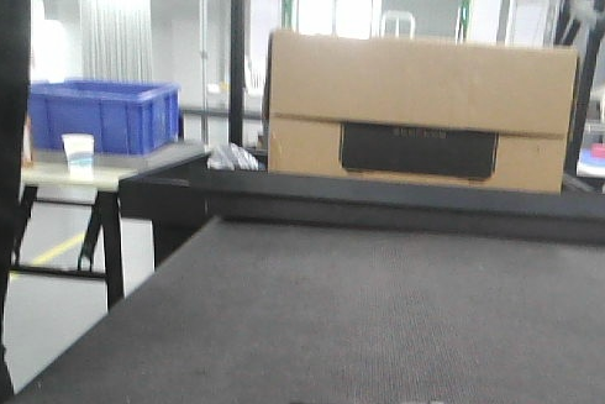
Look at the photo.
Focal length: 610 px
Which side of the image would the cardboard box at <395, 110> move toward on its way to the blue crate at <129, 116>, the left or the right?
Left
does moving the cardboard box at <395, 110> to the paper cup mean bringing it closer to the camera or farther from the camera?
Farther
As the image shows it, is the paper cup left or right of the cardboard box at <395, 110>?
Left
Would a 50 cm gap between the fingers be too small for the cardboard box at <395, 110>?
No
Compared with the cardboard box at <395, 110>, is the blue crate at <129, 116> closer to the camera or farther from it?
Farther
